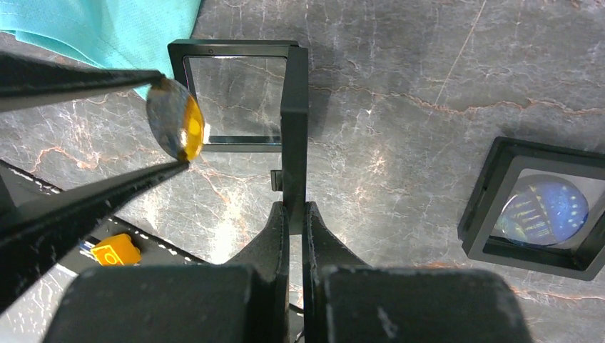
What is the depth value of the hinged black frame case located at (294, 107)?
approx. 10.8 centimeters
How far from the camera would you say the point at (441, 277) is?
approx. 3.3 centimeters
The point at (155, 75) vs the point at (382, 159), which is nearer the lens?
the point at (155, 75)
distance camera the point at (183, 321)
approx. 3.1 centimeters
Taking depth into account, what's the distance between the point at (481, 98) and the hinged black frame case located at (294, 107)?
approx. 11.8 centimeters
